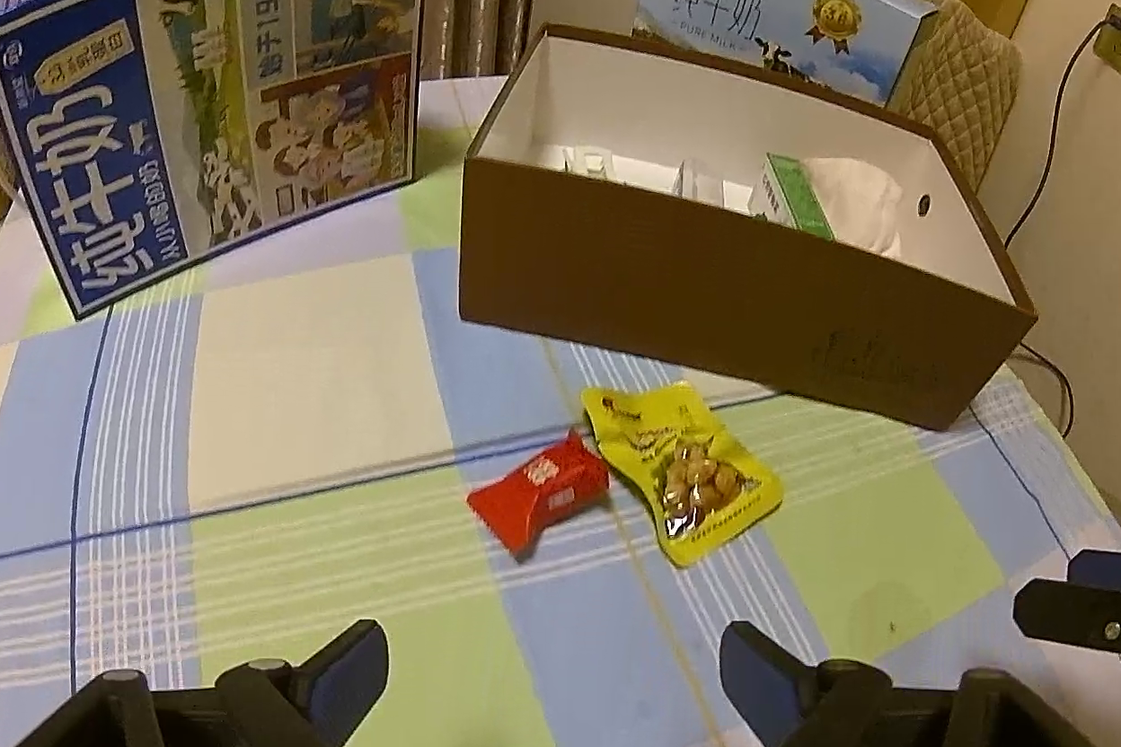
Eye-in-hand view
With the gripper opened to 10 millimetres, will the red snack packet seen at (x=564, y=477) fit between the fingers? No
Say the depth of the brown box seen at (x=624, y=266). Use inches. 13.9 inches
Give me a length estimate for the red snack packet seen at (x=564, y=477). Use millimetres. 63 millimetres
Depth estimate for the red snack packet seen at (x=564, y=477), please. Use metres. 0.323 metres
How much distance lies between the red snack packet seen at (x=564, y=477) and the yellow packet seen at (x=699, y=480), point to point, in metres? 0.074 metres
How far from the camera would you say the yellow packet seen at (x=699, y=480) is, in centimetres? 34.4 centimetres
